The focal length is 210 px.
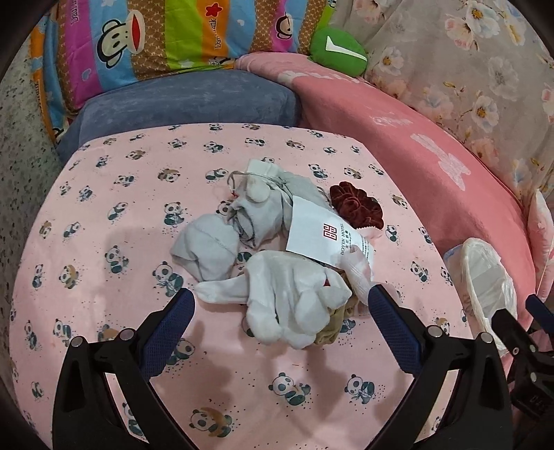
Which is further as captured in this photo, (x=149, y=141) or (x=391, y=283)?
(x=149, y=141)

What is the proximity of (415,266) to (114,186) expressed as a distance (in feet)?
1.44

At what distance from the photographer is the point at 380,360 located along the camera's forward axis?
0.553ft

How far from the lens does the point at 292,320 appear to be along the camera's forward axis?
112 millimetres

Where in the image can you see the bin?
[484,277]

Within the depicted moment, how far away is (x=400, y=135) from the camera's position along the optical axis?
45.3 cm

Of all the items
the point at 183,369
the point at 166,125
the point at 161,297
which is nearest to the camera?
the point at 183,369

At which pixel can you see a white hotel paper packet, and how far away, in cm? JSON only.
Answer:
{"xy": [325, 235], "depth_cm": 19.5}

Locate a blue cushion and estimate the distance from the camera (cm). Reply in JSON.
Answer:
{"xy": [187, 100], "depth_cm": 44.3}

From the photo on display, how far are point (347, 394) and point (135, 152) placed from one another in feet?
1.44

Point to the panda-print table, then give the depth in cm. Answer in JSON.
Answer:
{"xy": [104, 242], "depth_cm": 18.1}

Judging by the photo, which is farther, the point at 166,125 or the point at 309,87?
the point at 309,87

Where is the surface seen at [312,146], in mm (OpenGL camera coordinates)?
(57, 150, -376)

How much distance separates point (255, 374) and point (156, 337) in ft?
0.38

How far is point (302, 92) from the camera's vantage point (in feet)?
1.99

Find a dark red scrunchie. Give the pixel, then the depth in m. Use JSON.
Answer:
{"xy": [356, 204], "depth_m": 0.255}

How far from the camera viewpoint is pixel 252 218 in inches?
7.64

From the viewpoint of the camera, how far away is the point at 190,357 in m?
0.14

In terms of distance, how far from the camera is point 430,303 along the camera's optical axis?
0.22 m

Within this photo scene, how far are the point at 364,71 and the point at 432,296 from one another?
125.3 cm

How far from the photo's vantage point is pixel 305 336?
0.357 ft

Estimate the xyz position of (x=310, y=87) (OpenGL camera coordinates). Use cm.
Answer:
(9.4, 45.5, -58.2)
